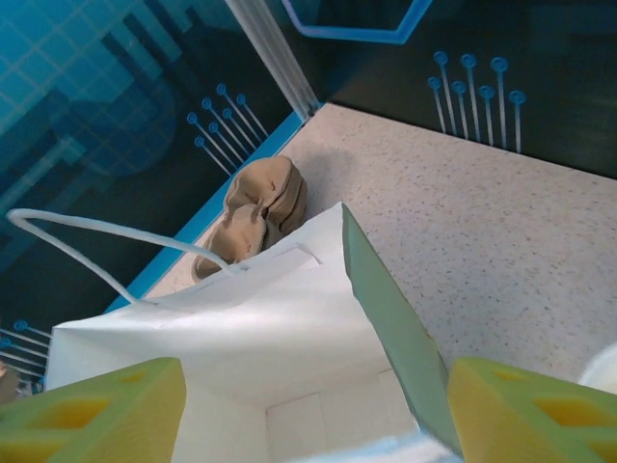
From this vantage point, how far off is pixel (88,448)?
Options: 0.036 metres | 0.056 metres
0.056 metres
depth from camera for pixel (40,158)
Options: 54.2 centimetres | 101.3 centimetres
54.2 centimetres
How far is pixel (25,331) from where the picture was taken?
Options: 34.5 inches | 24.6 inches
24.6 inches
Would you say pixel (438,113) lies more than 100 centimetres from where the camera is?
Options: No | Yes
No
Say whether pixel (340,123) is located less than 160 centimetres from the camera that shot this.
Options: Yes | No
Yes
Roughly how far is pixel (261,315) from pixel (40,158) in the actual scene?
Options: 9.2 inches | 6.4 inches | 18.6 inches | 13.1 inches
18.6 inches
